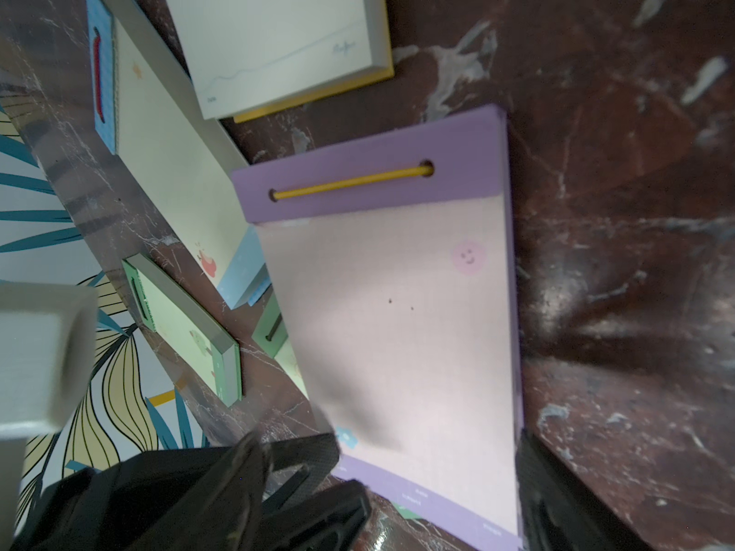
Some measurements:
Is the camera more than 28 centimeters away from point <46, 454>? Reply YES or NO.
YES.
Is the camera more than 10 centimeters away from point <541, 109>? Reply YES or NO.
NO.
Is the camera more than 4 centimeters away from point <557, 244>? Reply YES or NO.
YES.
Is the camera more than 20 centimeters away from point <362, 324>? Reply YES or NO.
NO.
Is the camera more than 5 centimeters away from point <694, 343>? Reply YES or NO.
YES.
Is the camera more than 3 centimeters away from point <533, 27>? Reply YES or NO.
YES.
